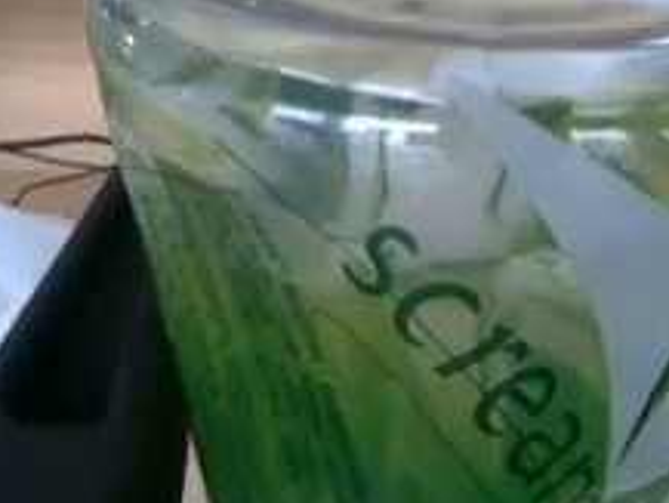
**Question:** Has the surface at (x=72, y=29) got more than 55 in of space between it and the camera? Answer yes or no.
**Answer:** No

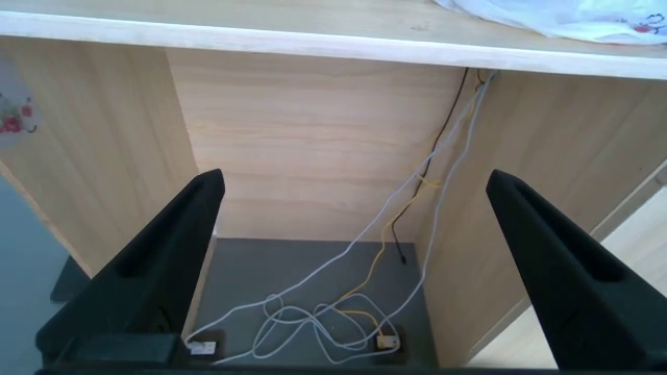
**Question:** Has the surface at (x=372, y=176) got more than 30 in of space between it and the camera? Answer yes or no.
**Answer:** Yes

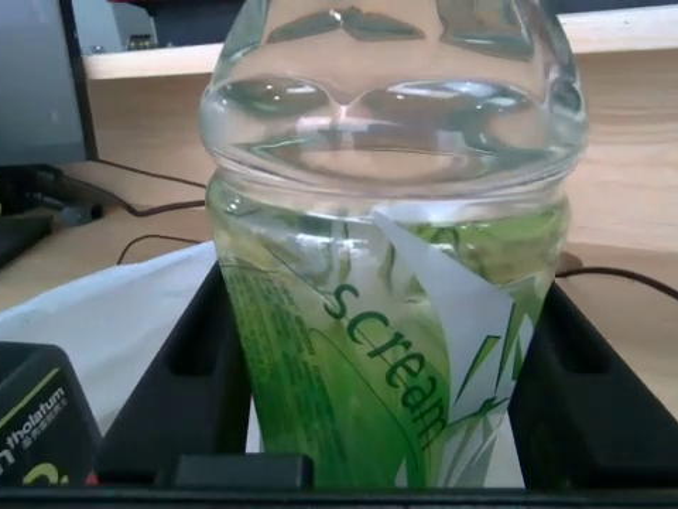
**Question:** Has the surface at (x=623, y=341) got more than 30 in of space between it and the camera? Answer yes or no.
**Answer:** No

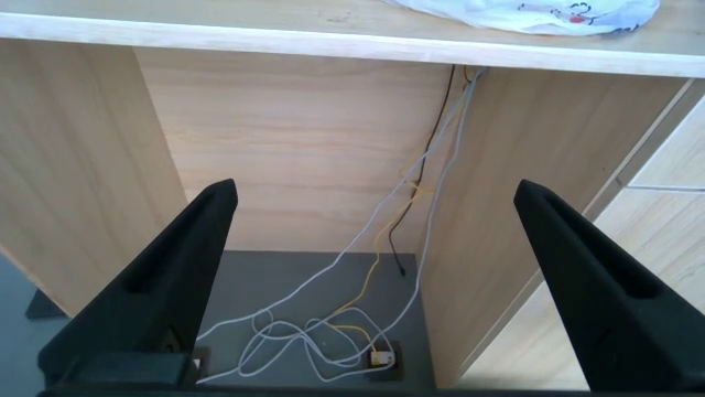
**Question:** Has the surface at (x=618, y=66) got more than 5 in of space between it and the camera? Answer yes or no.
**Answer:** Yes

